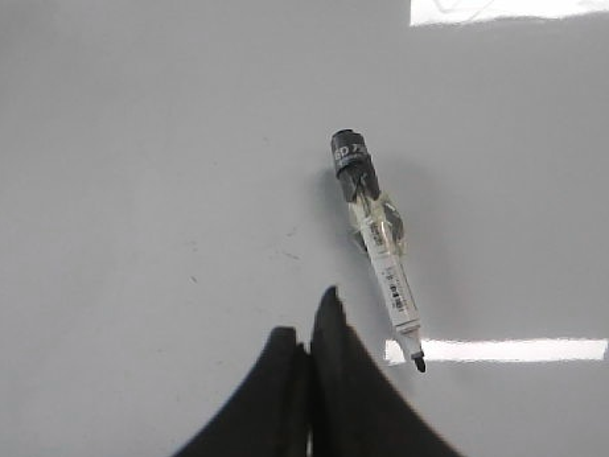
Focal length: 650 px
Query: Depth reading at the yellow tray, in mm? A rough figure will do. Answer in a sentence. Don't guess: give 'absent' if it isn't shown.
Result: absent
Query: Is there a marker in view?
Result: Yes
